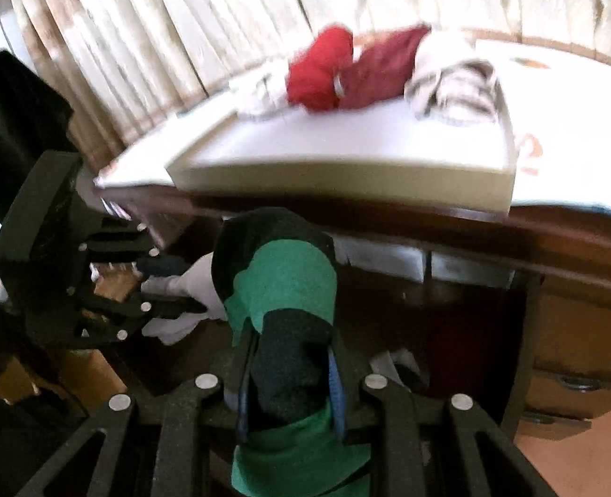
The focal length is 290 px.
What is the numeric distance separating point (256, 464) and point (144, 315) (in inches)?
4.84

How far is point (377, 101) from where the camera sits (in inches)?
10.60

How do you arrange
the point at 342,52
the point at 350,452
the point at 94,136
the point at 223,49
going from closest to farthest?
1. the point at 350,452
2. the point at 342,52
3. the point at 223,49
4. the point at 94,136

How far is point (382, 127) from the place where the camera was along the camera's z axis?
0.236m

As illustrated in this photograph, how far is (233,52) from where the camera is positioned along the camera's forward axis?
28.89 inches

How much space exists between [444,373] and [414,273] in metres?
0.117

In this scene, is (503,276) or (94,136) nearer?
(503,276)

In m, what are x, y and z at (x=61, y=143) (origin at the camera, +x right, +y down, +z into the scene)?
(-1.061, -0.469, 0.867)

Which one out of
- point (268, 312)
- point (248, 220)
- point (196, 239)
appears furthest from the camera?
point (196, 239)

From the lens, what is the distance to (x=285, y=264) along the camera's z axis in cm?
11.3

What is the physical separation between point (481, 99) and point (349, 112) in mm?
142

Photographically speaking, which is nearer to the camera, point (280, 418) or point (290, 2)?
point (280, 418)

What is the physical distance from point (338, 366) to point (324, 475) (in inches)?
1.51

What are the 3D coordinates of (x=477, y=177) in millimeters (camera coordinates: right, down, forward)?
(87, -35, 124)

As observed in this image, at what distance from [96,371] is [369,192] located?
146.0 cm

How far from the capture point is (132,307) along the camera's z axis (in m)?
0.159

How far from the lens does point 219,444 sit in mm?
65

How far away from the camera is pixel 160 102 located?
0.915m

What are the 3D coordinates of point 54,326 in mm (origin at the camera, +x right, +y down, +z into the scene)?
(-154, 48, 123)

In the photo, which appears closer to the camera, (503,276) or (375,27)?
(503,276)

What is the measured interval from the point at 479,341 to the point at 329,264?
213 millimetres

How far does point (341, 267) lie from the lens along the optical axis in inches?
14.14

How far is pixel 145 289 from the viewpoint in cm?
17.5
